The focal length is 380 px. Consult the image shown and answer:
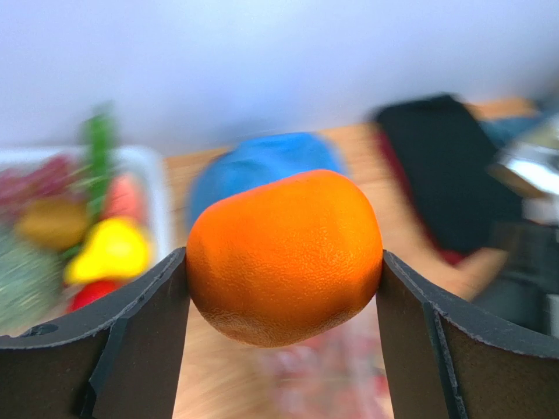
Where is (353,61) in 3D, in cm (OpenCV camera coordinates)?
(10.2, -20.5, 52.1)

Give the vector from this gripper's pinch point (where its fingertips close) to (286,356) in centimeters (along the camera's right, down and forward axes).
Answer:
(0.7, 17.8, 35.8)

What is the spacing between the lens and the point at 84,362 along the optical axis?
67mm

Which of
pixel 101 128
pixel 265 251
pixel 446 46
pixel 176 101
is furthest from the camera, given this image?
pixel 446 46

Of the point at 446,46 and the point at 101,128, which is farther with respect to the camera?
the point at 446,46

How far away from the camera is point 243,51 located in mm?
448

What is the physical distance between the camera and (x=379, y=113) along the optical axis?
668mm

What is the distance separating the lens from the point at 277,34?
0.439m

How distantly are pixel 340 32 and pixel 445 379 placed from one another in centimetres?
46.2

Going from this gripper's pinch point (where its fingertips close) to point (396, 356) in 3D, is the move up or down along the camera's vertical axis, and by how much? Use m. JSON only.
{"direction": "down", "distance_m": 0.026}

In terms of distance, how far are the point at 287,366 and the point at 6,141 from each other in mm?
459

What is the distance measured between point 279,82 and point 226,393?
0.414 meters

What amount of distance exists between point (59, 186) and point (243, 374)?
31.8 cm

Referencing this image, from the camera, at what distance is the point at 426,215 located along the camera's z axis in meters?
0.609

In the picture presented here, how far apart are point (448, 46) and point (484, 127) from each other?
20.7cm

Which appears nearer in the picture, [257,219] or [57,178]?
[257,219]

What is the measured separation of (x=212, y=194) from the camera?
0.531m

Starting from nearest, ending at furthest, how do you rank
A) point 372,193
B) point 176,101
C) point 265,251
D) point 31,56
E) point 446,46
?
point 265,251
point 31,56
point 176,101
point 446,46
point 372,193

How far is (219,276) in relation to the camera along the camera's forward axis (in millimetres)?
118

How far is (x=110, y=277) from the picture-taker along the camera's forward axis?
415mm

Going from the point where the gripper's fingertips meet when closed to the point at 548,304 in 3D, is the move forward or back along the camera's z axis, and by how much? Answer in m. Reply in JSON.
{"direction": "forward", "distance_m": 0.090}

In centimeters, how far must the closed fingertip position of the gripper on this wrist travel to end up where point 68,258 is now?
35.7

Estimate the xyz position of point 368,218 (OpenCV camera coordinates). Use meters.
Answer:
(0.030, 0.003, 0.125)

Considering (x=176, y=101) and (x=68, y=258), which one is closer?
(x=68, y=258)

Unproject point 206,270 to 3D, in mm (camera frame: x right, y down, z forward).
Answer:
(-23, 20, 122)

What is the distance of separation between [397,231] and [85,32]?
1.644 ft

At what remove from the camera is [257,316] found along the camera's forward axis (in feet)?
0.376
